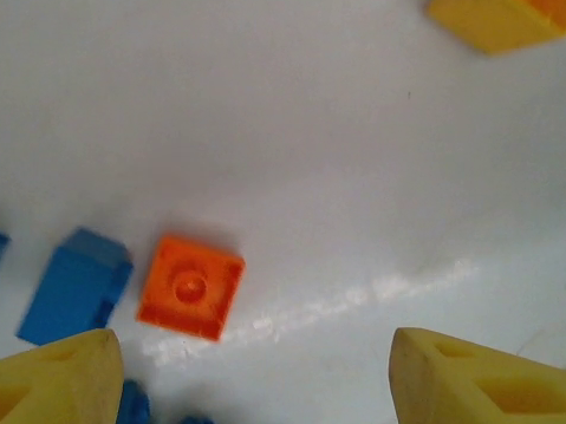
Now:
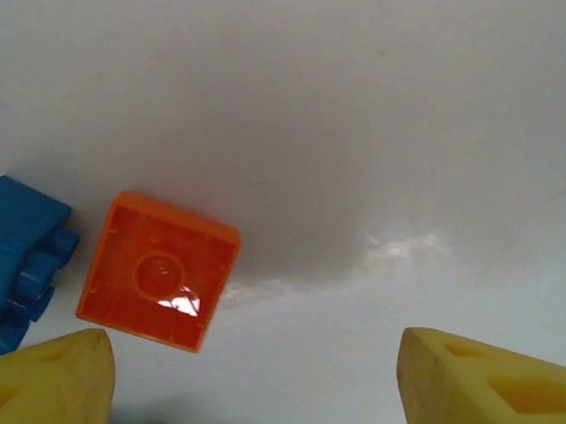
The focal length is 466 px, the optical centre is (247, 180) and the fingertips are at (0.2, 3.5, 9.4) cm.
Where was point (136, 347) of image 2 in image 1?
[175, 341]
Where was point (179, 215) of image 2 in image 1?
[202, 247]
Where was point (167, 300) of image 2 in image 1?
[196, 305]
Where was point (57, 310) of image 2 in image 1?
[120, 316]
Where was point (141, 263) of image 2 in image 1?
[177, 280]
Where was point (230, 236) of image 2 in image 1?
[238, 260]
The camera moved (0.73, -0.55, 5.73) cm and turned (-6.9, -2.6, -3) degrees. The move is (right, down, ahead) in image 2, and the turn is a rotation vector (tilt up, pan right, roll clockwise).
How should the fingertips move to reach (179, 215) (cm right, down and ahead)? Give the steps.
Match in image 1: (202, 247)
Lens distortion: small
Corrected for the turn = (202, 247) rotated by (6.9, 2.6, 3) degrees = (222, 188)
Disparity in x = 222 - 179 = 43 px
Pixels from centre = 222 - 247 = -25 px
Depth = (focal length * move right - pixels from centre * move ahead) / disparity = (466 * 0.73 - (-25) * 5.73) / 43 = (340.18 - (-143.25)) / 43 = 483.43 / 43 = 11.2 cm
Right of the camera = (x - centre x) * depth / focal length = (179 - 247) * 11.2 / 466 = -1.6 cm
Down from the camera = (y - centre y) * depth / focal length = (215 - 180) * 11.2 / 466 = 0.8 cm
From the fingertips = (right, down, depth) - fingertips = (-1.6, 0.8, 11.2) - (0.2, 3.5, 9.4) = (-1.8, -2.7, 1.8) cm
Is that point where the fingertips would close? no
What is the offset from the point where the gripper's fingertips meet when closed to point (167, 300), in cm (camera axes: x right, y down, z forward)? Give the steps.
Match in image 1: (196, 305)
Lens distortion: small
Corrected for the turn = (196, 305) rotated by (6.9, 2.6, 3) degrees = (213, 244)
Disparity in y = 244 - 300 = -56 px
Pixels from centre = 244 - 180 = 64 px
Depth = (focal length * move down - pixels from centre * move ahead) / disparity = (466 * (-0.55) - 64 * 5.73) / (-56) = (-256.3 - 366.72) / (-56) = -623.02 / (-56) = 11.1 cm
Right of the camera = (x - centre x) * depth / focal length = (167 - 247) * 11.1 / 466 = -1.9 cm
Down from the camera = (y - centre y) * depth / focal length = (300 - 180) * 11.1 / 466 = 2.9 cm
From the fingertips = (right, down, depth) - fingertips = (-1.9, 2.9, 11.1) - (0.2, 3.5, 9.4) = (-2.1, -0.6, 1.7) cm
Is that point where the fingertips would close? no
